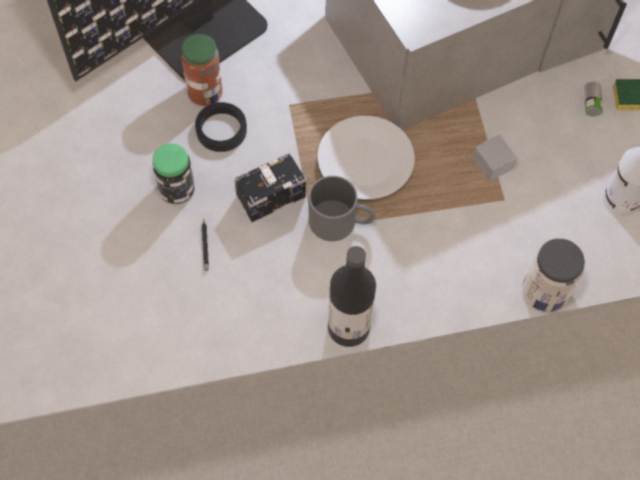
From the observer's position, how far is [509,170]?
2041 millimetres

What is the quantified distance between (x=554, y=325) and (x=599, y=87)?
0.800 metres

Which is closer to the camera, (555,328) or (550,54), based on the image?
(550,54)

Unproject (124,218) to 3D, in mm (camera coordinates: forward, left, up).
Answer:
(1990, 365, 40)

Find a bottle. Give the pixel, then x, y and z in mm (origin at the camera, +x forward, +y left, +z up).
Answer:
[351, 300], at (1708, -50, -97)

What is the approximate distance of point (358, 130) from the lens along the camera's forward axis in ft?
6.788

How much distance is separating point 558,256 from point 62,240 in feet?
2.937

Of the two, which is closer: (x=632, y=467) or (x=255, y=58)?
(x=255, y=58)

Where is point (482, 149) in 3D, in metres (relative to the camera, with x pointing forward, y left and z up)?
(2.017, -0.308, 0.171)

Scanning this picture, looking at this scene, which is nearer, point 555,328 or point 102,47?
point 102,47

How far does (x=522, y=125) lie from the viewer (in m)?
2.093

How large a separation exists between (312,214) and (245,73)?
38.6cm

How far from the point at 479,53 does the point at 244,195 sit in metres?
0.508

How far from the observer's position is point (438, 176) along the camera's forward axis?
203.9 centimetres

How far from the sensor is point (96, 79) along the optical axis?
2.127 m

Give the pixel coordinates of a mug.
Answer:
(335, 203)

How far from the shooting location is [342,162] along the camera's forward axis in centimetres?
204.5

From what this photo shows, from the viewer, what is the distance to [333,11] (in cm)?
213.3

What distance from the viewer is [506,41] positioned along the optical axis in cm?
198.2
